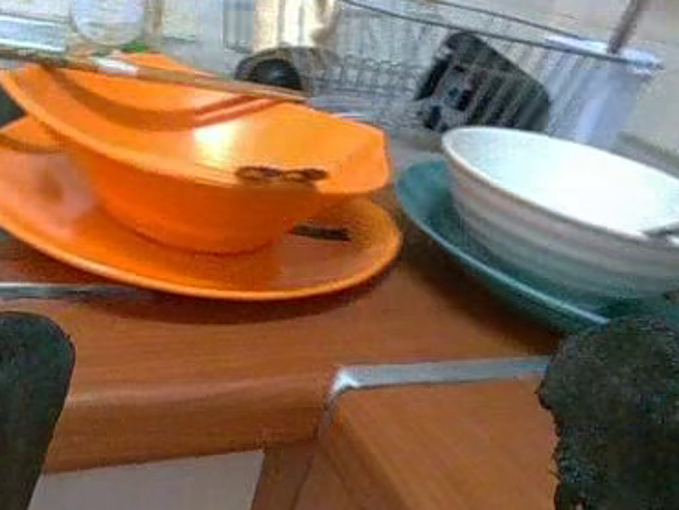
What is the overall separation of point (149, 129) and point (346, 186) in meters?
0.16

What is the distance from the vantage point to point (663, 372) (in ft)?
0.28

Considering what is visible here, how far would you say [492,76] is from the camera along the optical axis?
640mm

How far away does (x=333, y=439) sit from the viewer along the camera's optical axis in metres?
0.29

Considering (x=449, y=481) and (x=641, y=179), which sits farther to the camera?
(x=641, y=179)

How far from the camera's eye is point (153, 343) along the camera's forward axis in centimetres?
29.2

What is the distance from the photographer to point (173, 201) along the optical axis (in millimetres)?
310

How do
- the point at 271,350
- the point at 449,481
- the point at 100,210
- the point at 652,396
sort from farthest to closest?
the point at 100,210
the point at 271,350
the point at 449,481
the point at 652,396

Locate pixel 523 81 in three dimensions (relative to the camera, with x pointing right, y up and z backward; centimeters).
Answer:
(15.6, 14.8, -66.0)

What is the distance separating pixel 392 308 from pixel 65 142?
0.570ft

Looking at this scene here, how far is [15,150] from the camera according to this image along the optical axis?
0.39 meters

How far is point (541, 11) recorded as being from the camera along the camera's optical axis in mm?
948

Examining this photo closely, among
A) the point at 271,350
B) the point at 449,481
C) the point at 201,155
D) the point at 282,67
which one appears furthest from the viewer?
the point at 282,67

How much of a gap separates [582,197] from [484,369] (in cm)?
18.4

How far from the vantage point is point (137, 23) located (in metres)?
0.60

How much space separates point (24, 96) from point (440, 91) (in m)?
0.41

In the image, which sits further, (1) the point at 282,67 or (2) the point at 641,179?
(1) the point at 282,67

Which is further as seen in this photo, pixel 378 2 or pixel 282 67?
pixel 378 2

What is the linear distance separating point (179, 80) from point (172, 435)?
8.73 inches

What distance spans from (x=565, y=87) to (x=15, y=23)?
1.667 ft

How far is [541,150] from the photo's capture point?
486 mm

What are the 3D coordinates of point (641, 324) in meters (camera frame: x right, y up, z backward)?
(0.036, -0.009, -0.095)

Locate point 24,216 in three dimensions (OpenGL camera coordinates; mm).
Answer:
(-141, 17, -318)
